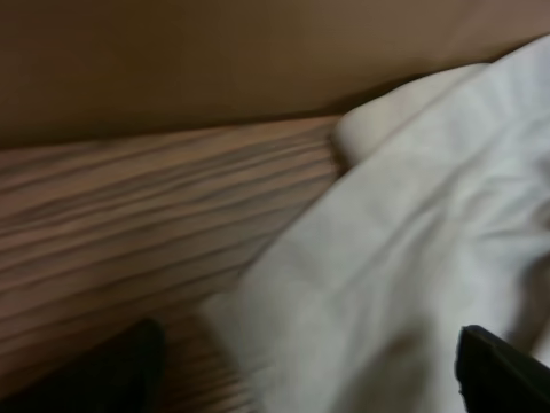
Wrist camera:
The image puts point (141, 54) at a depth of twelve centimetres.
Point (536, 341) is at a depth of twelve centimetres.
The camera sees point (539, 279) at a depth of thirteen centimetres.
